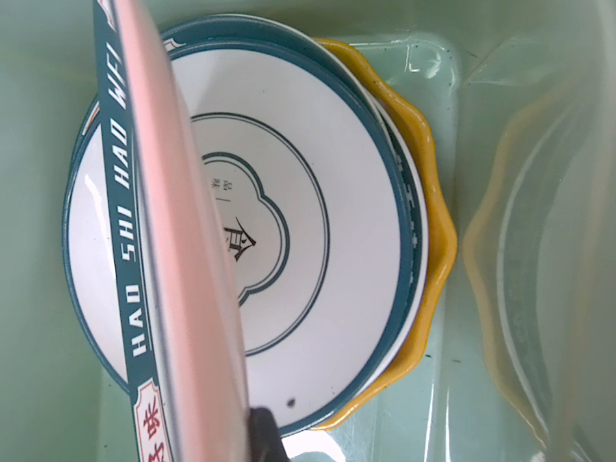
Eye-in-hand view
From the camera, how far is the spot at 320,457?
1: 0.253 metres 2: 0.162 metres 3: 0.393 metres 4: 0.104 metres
1
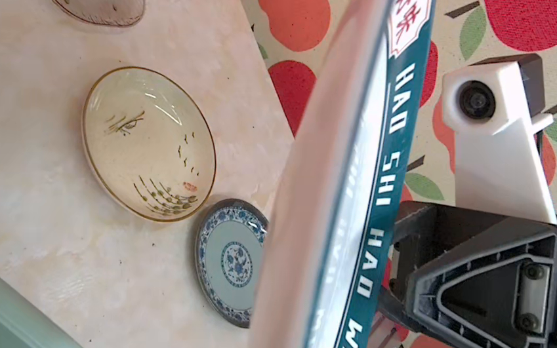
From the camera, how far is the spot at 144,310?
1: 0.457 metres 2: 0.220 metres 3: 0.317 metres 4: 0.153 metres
1
